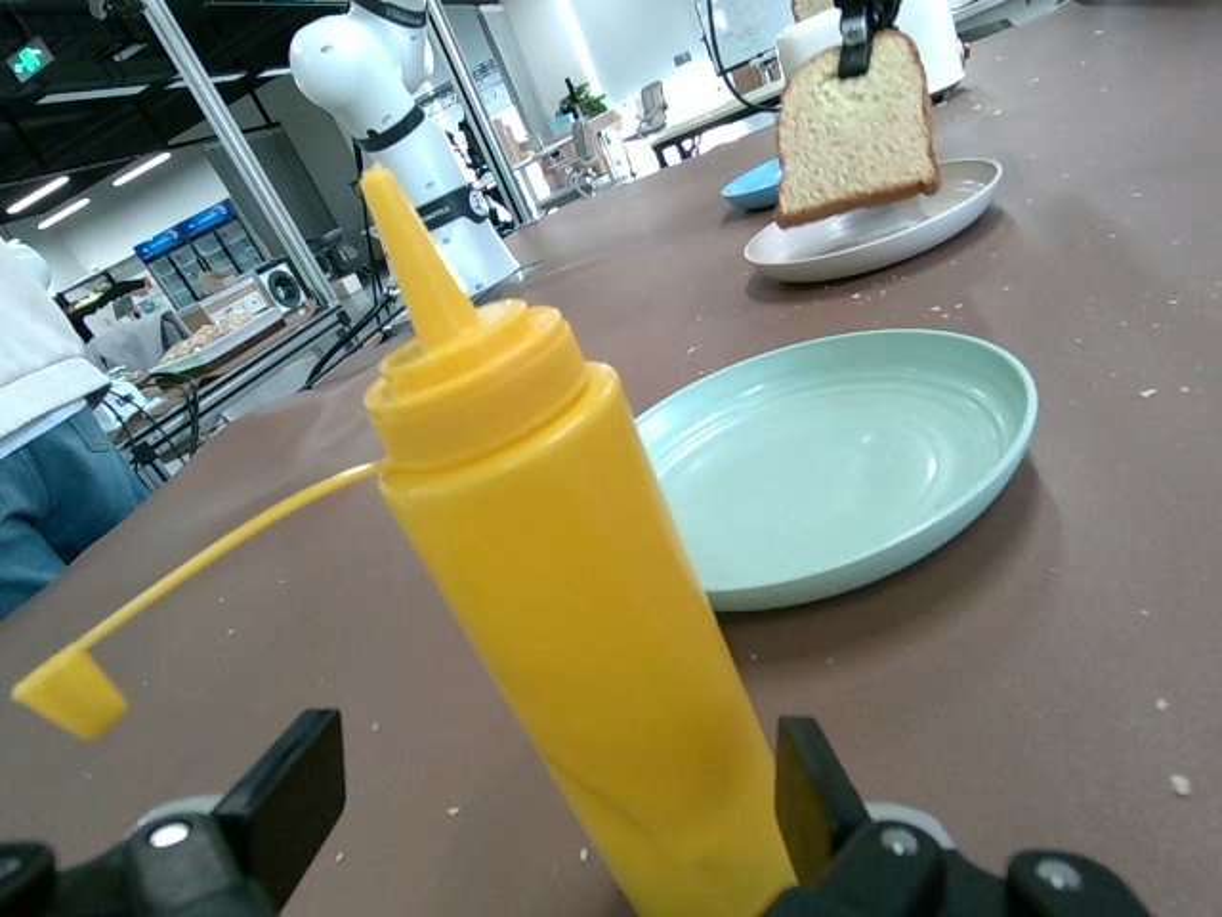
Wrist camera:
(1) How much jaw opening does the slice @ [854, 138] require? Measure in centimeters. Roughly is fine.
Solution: Around 11 centimeters
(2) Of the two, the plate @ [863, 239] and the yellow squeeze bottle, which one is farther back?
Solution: The plate
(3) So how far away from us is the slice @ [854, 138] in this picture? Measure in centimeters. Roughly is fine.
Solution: Around 53 centimeters
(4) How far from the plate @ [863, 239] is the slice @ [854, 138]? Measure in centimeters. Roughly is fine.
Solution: Around 7 centimeters
